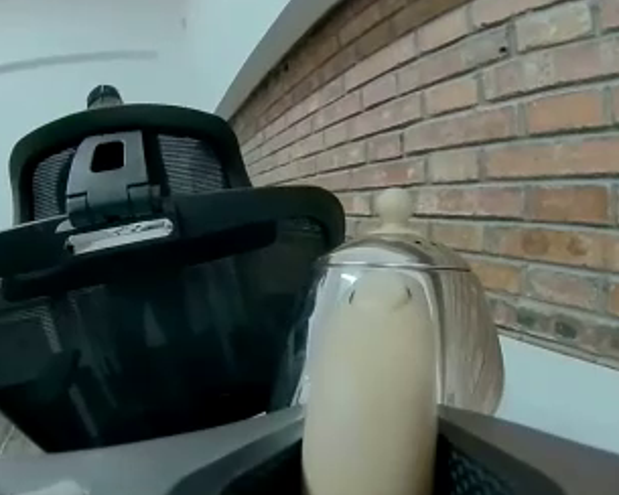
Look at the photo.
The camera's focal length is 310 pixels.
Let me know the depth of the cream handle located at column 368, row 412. 3.0 inches
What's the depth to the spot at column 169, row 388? 15.0 inches
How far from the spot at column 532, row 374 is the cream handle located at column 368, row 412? 14.7 inches
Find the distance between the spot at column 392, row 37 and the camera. 20.8 inches
